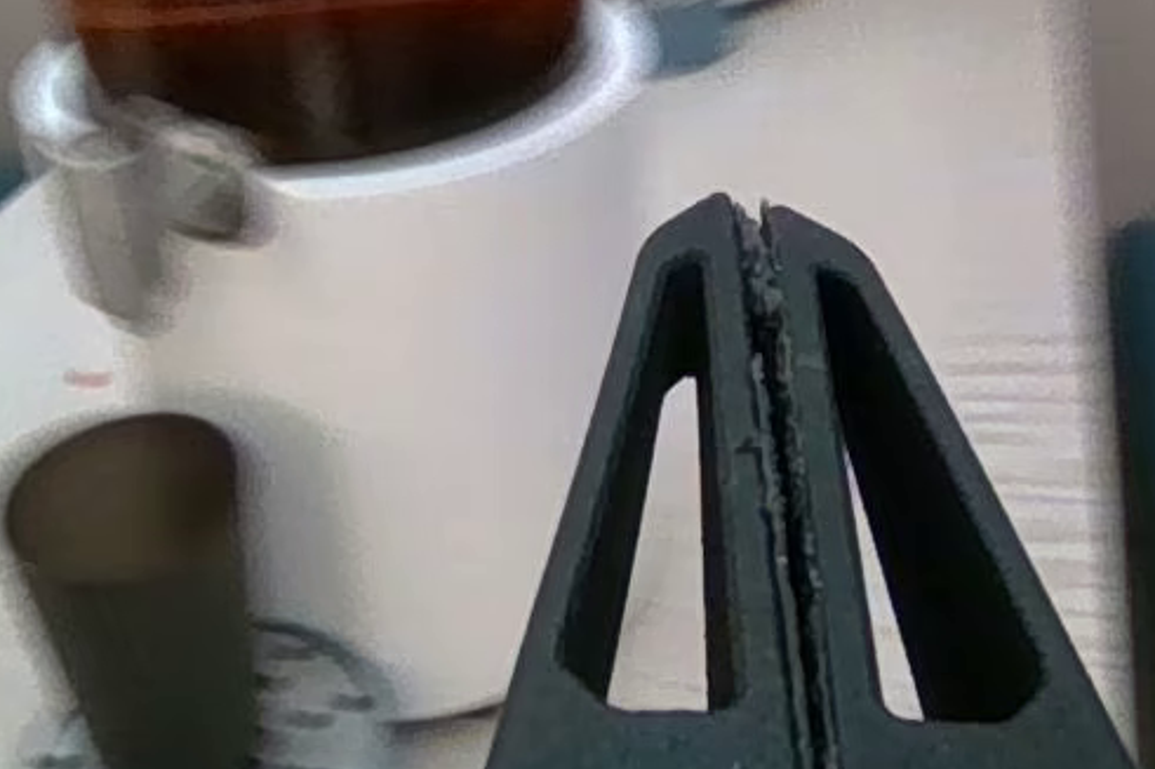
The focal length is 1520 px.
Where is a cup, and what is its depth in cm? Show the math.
Position in the image: (116, 511)
Endpoints: (38, 625), (249, 608)
Size in pixels = √((249 − 38)² + (625 − 608)²) = 212 px
Real size ≈ 6.0 cm
Depth = focal length × real size / size in pixels = 1520 × 6.0 / 212 = 43.0 cm
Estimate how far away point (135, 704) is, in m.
0.453
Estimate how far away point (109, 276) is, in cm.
42.0
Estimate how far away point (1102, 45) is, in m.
1.394
